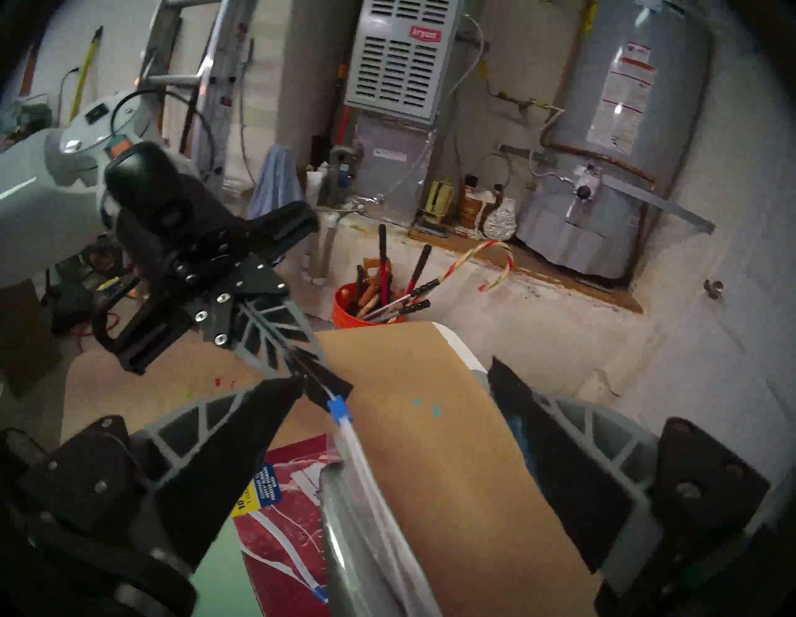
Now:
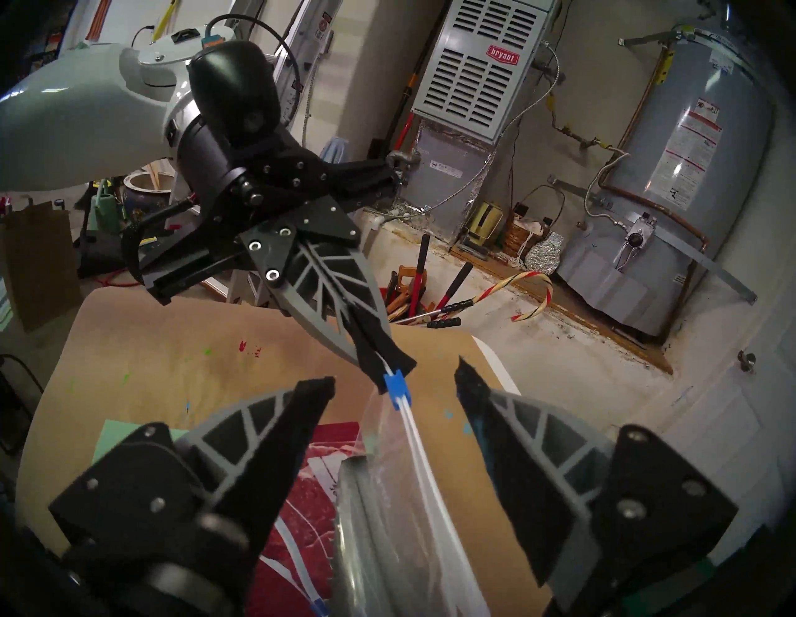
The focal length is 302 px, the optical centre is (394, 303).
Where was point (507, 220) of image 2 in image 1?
[460, 194]
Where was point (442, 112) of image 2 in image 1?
[375, 100]
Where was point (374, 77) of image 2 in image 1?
[303, 76]
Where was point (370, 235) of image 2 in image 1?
[328, 235]
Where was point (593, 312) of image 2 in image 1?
[556, 268]
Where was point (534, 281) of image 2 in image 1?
[493, 249]
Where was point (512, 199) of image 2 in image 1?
[461, 172]
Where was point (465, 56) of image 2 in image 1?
[388, 41]
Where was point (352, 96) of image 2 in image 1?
[283, 99]
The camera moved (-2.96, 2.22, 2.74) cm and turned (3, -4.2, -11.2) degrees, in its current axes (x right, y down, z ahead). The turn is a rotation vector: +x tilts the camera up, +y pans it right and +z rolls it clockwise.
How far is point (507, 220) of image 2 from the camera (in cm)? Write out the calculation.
Match in image 1: (460, 194)
Lens distortion: small
Without the rotation = (460, 194) rotated by (-3, 4.2, 11.2) degrees = (501, 226)
Disparity in x = 501 - 507 = -6 px, too small to triangulate
Depth ~ 146.9 cm
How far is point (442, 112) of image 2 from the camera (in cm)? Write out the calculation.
Match in image 1: (375, 100)
Lens distortion: too large to triangulate
Depth ~ 109.0 cm
